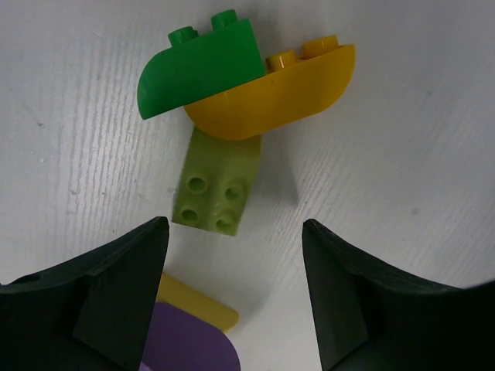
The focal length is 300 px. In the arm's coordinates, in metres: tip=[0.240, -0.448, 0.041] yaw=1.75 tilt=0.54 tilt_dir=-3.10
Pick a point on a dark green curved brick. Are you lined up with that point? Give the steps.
Dark green curved brick: at (203, 66)
Spot straight below the gripper: (233, 224)
Offset right in the picture ≈ -0.011 m
Offset up in the picture ≈ 0.071 m
Picture right, in the arm's axes = (cos(yaw), sin(yaw)) = (cos(1.75), sin(1.75)) = (-0.178, 0.984)
Picture up, in the arm's axes = (-sin(yaw), cos(yaw)) = (-0.984, -0.178)
Move = offset right × picture right + offset up × picture up = -0.011 × (-0.178, 0.984) + 0.071 × (-0.984, -0.178) = (-0.068, -0.023) m
Target = tip + move = (0.240, -0.448) + (-0.068, -0.023) = (0.172, -0.471) m
Distance to move = √((-0.068)² + (-0.023)²) = 0.072 m
Lined up (within 0.02 m)? 0.072 ≥ 0.02, so no
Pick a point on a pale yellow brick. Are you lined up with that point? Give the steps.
Pale yellow brick: at (199, 301)
Spot straight below the gripper: (233, 224)
Offset right in the picture ≈ -0.019 m
Offset up in the picture ≈ -0.055 m
Picture right, in the arm's axes = (cos(yaw), sin(yaw)) = (cos(1.75), sin(1.75)) = (-0.178, 0.984)
Picture up, in the arm's axes = (-sin(yaw), cos(yaw)) = (-0.984, -0.178)
Move = offset right × picture right + offset up × picture up = -0.019 × (-0.178, 0.984) + (-0.055) × (-0.984, -0.178) = (0.058, -0.009) m
Target = tip + move = (0.240, -0.448) + (0.058, -0.009) = (0.298, -0.457) m
Distance to move = √(0.058² + (-0.009)²) = 0.059 m
Lined up (within 0.02 m)? 0.059 ≥ 0.02, so no
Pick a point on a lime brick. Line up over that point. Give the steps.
Lime brick: at (218, 182)
Spot straight below the gripper: (233, 224)
Offset right in the picture ≈ -0.007 m
Offset up in the picture ≈ 0.025 m
Picture right, in the arm's axes = (cos(yaw), sin(yaw)) = (cos(1.75), sin(1.75)) = (-0.178, 0.984)
Picture up, in the arm's axes = (-sin(yaw), cos(yaw)) = (-0.984, -0.178)
Move = offset right × picture right + offset up × picture up = -0.007 × (-0.178, 0.984) + 0.025 × (-0.984, -0.178) = (-0.023, -0.011) m
Target = tip + move = (0.240, -0.448) + (-0.023, -0.011) = (0.217, -0.459) m
Distance to move = √((-0.023)² + (-0.011)²) = 0.025 m
Lined up before moving (within 0.02 m)? 0.025 ≥ 0.02, so no
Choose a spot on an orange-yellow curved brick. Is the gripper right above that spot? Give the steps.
Orange-yellow curved brick: at (286, 93)
Spot straight below the gripper: (233, 224)
Offset right in the picture ≈ 0.017 m
Offset up in the picture ≈ 0.063 m
Picture right, in the arm's axes = (cos(yaw), sin(yaw)) = (cos(1.75), sin(1.75)) = (-0.178, 0.984)
Picture up, in the arm's axes = (-sin(yaw), cos(yaw)) = (-0.984, -0.178)
Move = offset right × picture right + offset up × picture up = 0.017 × (-0.178, 0.984) + 0.063 × (-0.984, -0.178) = (-0.065, 0.006) m
Target = tip + move = (0.240, -0.448) + (-0.065, 0.006) = (0.175, -0.442) m
Distance to move = √((-0.065)² + 0.006²) = 0.065 m
Lined up (within 0.02 m)? 0.065 ≥ 0.02, so no
